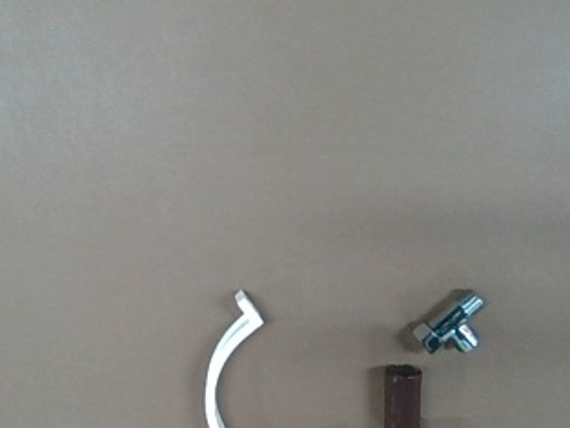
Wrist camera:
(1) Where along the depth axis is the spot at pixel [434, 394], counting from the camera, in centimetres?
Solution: I'd say 57.9 cm.
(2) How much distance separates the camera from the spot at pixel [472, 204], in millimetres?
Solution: About 565 mm.
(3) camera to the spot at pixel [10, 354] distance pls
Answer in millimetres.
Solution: Looks like 552 mm.
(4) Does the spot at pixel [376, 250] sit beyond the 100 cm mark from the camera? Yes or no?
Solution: No
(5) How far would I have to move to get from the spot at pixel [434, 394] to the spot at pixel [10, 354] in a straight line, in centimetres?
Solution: Somewhere around 34.9 cm.
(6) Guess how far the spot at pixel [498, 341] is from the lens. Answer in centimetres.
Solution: That's 57.8 cm.
